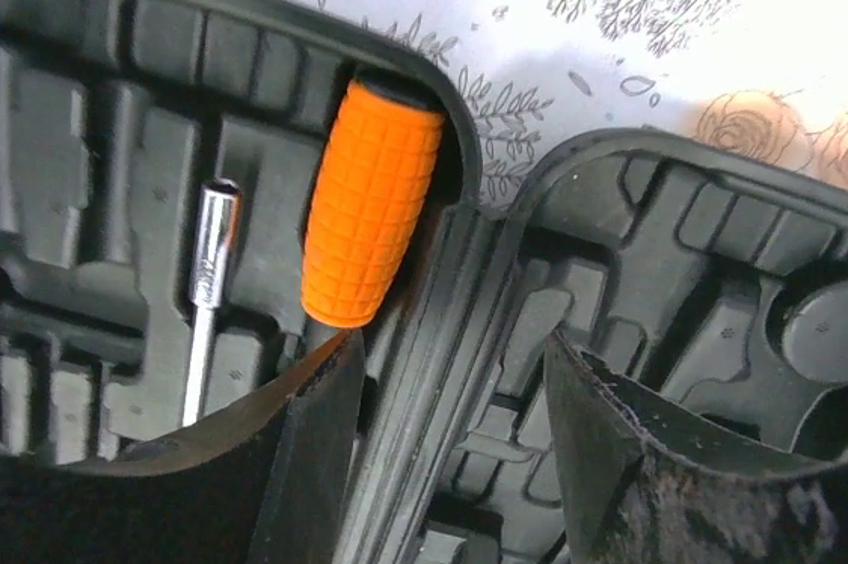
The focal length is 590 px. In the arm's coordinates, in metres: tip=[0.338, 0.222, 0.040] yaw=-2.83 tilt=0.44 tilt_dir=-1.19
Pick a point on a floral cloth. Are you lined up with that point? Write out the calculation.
Floral cloth: pixel (749, 26)
Going straight down, the gripper lands at: (454, 315)
Gap right in the picture ≈ 0.077 m
Gap up in the picture ≈ 0.072 m
Picture right, in the arm's axes = (cos(yaw), sin(yaw)) = (cos(-2.83), sin(-2.83)) = (-0.952, -0.307)
Picture up, in the arm's axes = (-sin(yaw), cos(yaw)) = (0.307, -0.952)
Move = gap right × picture right + gap up × picture up = 0.077 × (-0.952, -0.307) + 0.072 × (0.307, -0.952) = (-0.051, -0.092) m
New position = tip + move = (0.338, 0.222) + (-0.051, -0.092) = (0.287, 0.130) m
Length of the move = √((-0.051)² + (-0.092)²) = 0.105 m
Lined up (within 0.02 m)? 0.105 ≥ 0.02, so no
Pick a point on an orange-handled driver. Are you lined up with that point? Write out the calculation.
Orange-handled driver: pixel (384, 139)
Going straight down, the gripper lands at: (454, 315)
Gap right in the picture ≈ -0.014 m
Gap up in the picture ≈ 0.050 m
Picture right, in the arm's axes = (cos(yaw), sin(yaw)) = (cos(-2.83), sin(-2.83)) = (-0.952, -0.307)
Picture up, in the arm's axes = (-sin(yaw), cos(yaw)) = (0.307, -0.952)
Move = gap right × picture right + gap up × picture up = -0.014 × (-0.952, -0.307) + 0.050 × (0.307, -0.952) = (0.029, -0.043) m
New position = tip + move = (0.338, 0.222) + (0.029, -0.043) = (0.367, 0.179) m
Length of the move = √(0.029² + (-0.043)²) = 0.052 m
Lined up (within 0.02 m)? 0.052 ≥ 0.02, so no
